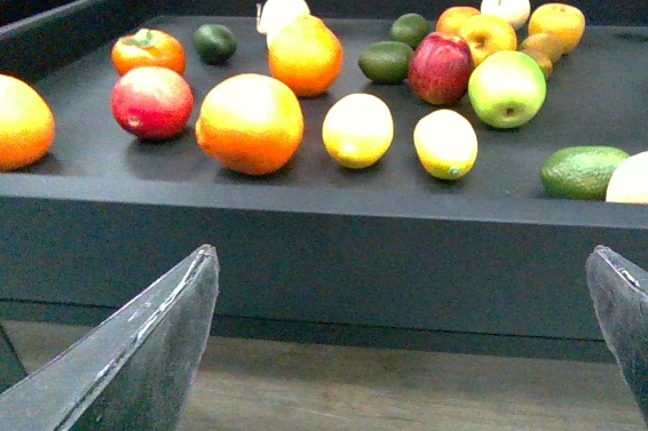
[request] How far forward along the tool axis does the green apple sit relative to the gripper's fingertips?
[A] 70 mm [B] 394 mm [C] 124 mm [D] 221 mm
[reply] B
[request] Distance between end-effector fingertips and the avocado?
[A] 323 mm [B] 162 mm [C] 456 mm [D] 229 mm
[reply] A
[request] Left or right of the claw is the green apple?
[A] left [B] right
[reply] B
